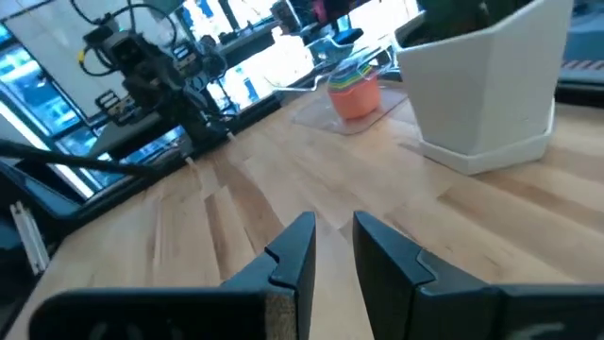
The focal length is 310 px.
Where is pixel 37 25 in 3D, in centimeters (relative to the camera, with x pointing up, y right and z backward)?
(122.6, -229.3, -256.4)

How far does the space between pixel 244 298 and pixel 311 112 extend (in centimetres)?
60.7

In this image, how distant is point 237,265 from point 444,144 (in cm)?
25.7

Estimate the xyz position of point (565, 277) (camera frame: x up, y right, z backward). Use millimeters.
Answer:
(-69, 167, -196)

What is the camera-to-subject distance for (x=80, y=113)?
9.654 ft

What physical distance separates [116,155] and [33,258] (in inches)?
19.22

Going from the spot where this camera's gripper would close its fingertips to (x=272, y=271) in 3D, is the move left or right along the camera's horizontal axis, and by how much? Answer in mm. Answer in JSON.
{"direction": "left", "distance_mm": 18}

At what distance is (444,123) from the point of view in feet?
0.935

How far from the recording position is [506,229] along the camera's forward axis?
24.0 centimetres

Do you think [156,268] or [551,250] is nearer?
[551,250]

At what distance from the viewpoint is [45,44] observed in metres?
2.623

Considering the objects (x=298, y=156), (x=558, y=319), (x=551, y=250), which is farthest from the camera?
(x=298, y=156)

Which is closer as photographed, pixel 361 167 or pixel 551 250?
pixel 551 250

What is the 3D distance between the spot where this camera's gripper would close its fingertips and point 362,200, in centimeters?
23.9

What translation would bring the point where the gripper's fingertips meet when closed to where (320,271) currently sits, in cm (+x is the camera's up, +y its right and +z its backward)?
(-7.5, 0.1, -17.7)

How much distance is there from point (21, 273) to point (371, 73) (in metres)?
0.761

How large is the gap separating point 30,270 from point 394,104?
735 millimetres

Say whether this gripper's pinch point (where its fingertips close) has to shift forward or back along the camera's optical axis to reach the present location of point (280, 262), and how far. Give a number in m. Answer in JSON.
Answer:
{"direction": "back", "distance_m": 0.042}

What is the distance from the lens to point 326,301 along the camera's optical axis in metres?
0.257

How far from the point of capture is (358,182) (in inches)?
14.64

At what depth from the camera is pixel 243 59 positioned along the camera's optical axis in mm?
1116

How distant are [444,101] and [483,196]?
3.68 inches

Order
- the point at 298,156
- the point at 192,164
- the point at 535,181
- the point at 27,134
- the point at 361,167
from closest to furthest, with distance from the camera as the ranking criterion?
1. the point at 535,181
2. the point at 361,167
3. the point at 298,156
4. the point at 192,164
5. the point at 27,134

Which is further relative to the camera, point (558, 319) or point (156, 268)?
point (156, 268)

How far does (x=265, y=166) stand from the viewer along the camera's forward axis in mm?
518

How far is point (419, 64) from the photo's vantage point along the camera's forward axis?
0.254 meters

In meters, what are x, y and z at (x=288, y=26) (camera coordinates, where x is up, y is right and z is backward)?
(1.299, -0.182, -2.745)
